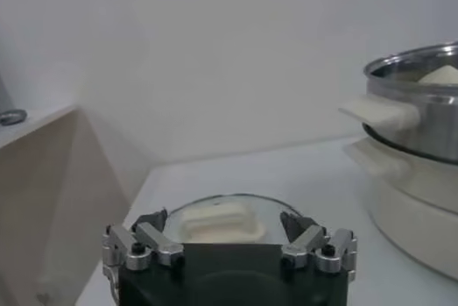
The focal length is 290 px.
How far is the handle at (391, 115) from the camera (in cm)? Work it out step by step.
Actual size ≈ 7.9 cm
Opposite edges: (345, 104), (418, 122)
Size in pixels = √((418 - 345)² + (122 - 104)²) = 75 px
Distance = focal length × actual size / size in pixels = 290 × 7.9 / 75 = 30.5 cm
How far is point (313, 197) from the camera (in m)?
0.510
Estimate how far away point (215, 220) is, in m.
0.410
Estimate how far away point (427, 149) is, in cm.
27.6
